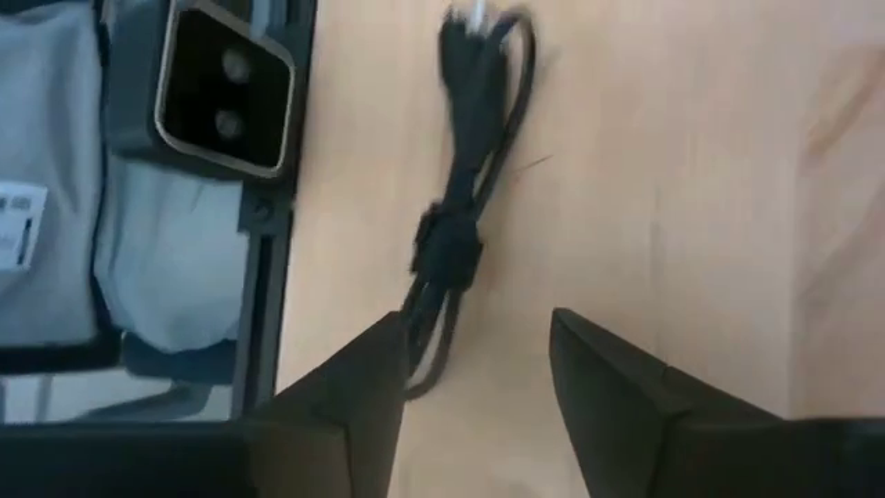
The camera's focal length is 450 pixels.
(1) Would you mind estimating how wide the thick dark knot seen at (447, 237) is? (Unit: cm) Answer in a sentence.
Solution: The thick dark knot seen at (447, 237) is roughly 1.8 centimetres across.
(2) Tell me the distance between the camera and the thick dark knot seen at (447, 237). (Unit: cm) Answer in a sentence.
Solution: The thick dark knot seen at (447, 237) is at a depth of 12.3 centimetres.
